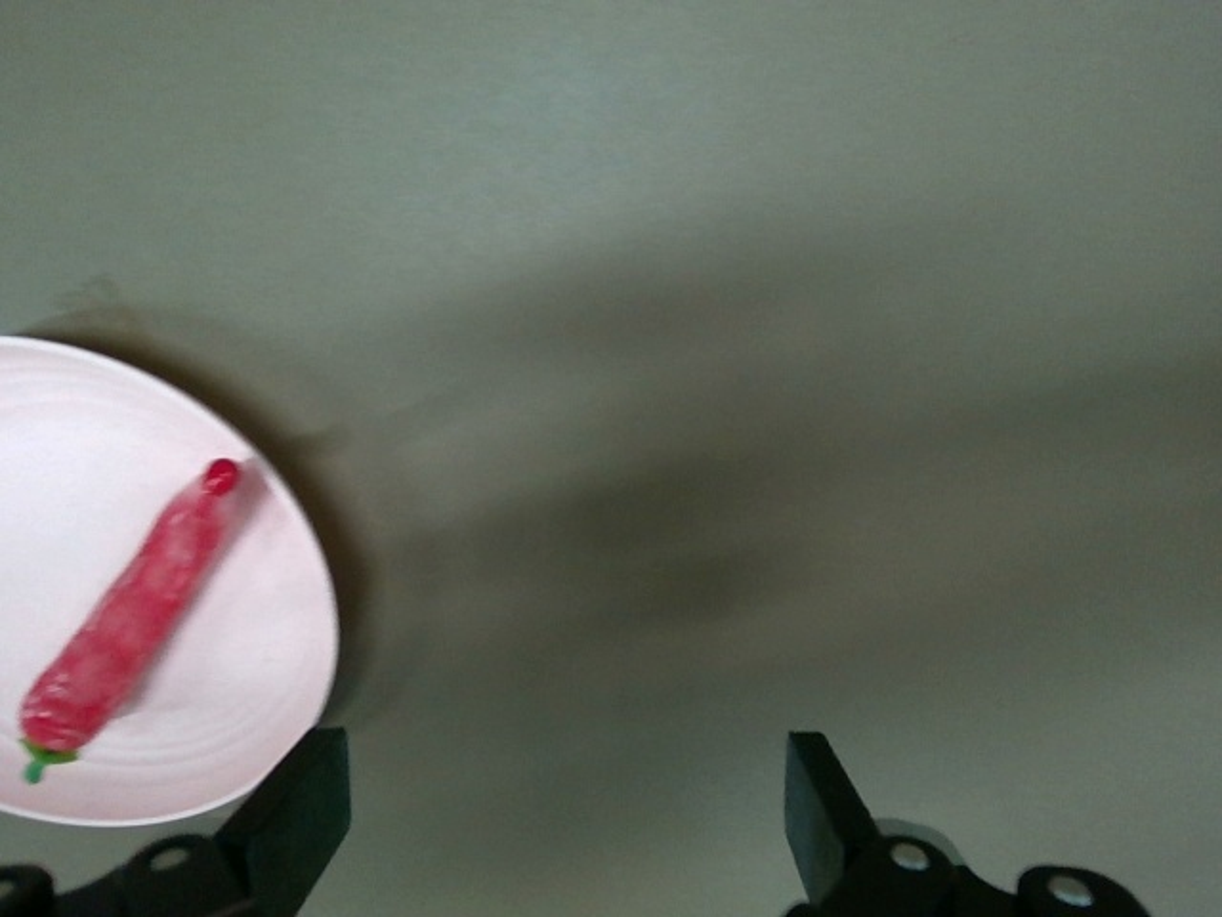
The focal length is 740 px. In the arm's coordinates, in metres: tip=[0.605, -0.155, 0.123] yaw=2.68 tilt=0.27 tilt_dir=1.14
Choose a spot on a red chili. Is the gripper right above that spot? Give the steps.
Red chili: pixel (132, 616)
Where the gripper would land: (586, 510)
Error right in the picture ≈ -0.168 m
Error up in the picture ≈ -0.026 m
Picture right, in the arm's axes = (cos(yaw), sin(yaw)) = (cos(2.68), sin(2.68)) = (-0.895, 0.445)
Picture up, in the arm's axes = (-sin(yaw), cos(yaw)) = (-0.445, -0.895)
Move = error right × picture right + error up × picture up = -0.168 × (-0.895, 0.445) + (-0.026) × (-0.445, -0.895) = (0.162, -0.051) m
Target = tip + move = (0.605, -0.155) + (0.162, -0.051) = (0.767, -0.206) m
Length of the move = √(0.162² + (-0.051)²) = 0.170 m
Lined up (within 0.02 m)? 0.170 ≥ 0.02, so no
